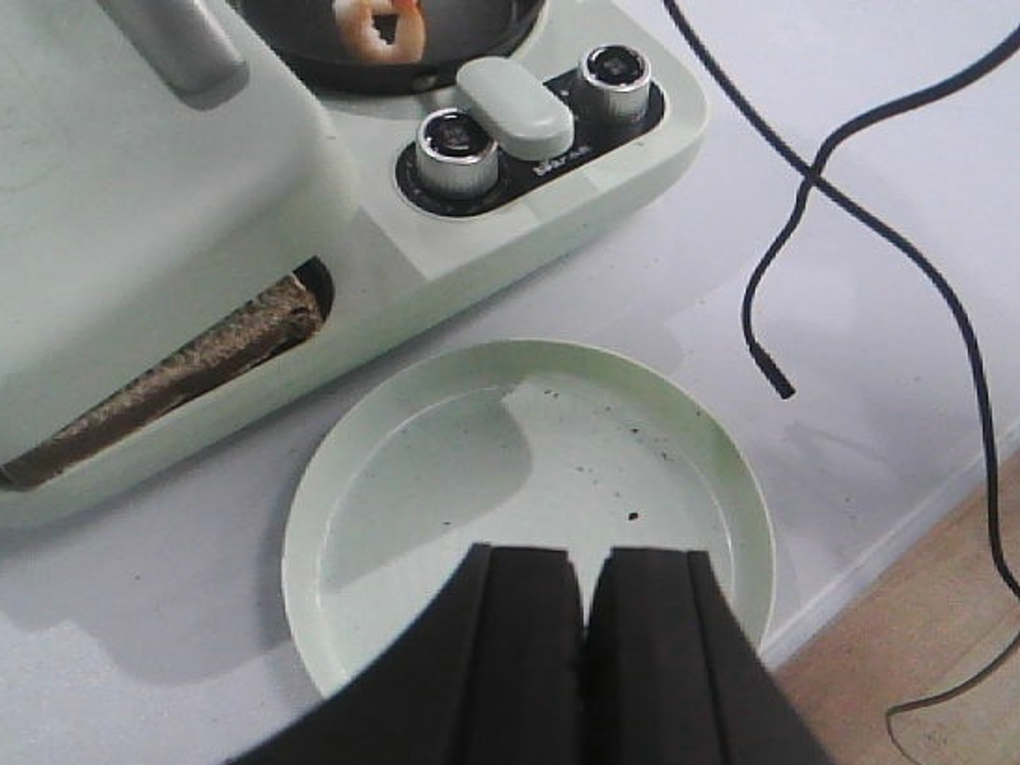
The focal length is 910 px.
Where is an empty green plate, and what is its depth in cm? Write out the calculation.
Location: (534, 514)
Opposite edges: (287, 533), (751, 475)
Size in the image = √((751 − 287)² + (533 − 475)²) = 468 px
True size ≈ 18.2 cm
Distance = focal length × true size / size in the image = 910 × 18.2 / 468 = 35.4 cm
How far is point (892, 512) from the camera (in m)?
0.39
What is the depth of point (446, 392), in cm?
38.9
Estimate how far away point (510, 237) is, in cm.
37.5
